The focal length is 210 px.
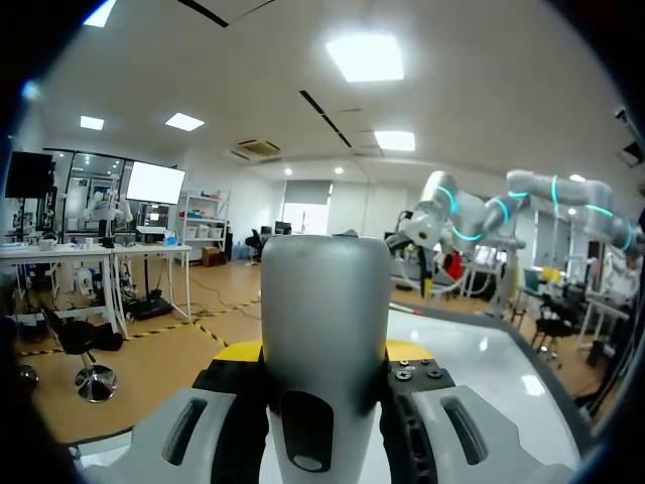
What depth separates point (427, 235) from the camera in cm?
45.8

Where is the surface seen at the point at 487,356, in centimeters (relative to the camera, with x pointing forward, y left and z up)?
(38.1, -40.9, -27.4)

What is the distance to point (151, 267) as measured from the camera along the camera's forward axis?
3.039m

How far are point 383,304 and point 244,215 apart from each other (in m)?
5.692

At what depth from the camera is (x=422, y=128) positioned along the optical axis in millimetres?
2436

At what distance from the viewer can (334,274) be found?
0.067 m

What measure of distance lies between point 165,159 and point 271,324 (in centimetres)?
591.0

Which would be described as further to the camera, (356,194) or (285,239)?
(356,194)

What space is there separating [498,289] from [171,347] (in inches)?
122.04

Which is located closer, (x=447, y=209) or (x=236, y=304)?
(x=447, y=209)

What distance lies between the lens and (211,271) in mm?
3619

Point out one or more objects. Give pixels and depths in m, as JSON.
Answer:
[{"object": "probe", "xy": [325, 334], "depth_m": 0.067}]

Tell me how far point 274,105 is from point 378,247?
10.008 feet

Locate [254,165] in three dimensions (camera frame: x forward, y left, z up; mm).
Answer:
(4877, 1844, 2112)

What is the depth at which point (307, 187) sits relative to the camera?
18.180 feet

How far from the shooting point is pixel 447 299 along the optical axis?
11.686 ft

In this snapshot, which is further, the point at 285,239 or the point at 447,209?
the point at 447,209

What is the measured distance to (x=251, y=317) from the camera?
217.3cm
